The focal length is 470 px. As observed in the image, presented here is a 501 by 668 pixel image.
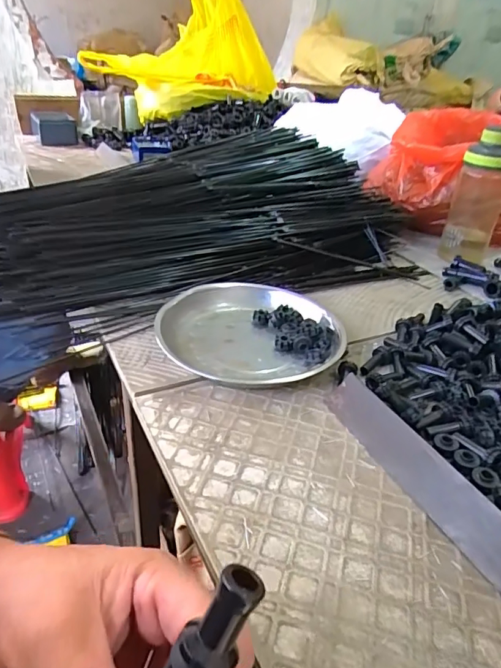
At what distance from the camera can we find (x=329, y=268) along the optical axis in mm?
657

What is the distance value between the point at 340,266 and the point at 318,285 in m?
0.060

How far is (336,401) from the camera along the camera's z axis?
413 millimetres

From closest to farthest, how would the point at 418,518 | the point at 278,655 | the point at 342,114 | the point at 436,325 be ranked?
the point at 278,655 → the point at 418,518 → the point at 436,325 → the point at 342,114

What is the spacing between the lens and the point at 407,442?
14.35 inches

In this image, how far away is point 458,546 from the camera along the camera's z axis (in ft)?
1.000

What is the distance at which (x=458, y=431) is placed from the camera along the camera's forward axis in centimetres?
38.7

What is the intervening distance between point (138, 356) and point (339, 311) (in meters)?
0.248

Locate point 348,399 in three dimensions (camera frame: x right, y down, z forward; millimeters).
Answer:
(86, 57, 409)

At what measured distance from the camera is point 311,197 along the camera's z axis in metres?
0.710

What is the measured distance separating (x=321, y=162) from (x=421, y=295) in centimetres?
26.9

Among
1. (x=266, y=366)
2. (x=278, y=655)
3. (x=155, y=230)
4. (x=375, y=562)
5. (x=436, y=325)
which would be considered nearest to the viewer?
(x=278, y=655)

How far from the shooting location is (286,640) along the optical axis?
24.7 centimetres

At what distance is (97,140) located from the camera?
127.5 cm

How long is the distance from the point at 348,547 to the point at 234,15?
1399 millimetres

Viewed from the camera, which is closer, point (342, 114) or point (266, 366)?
point (266, 366)

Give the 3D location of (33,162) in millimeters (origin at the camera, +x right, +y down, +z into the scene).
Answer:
(-526, -416, 1138)

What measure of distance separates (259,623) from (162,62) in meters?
1.405

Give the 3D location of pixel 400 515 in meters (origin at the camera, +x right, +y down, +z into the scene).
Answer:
(0.103, 0.125, 0.323)

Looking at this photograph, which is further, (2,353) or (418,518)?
(2,353)

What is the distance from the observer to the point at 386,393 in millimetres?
399

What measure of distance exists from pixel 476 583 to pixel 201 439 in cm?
20.7

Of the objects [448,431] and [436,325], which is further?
[436,325]
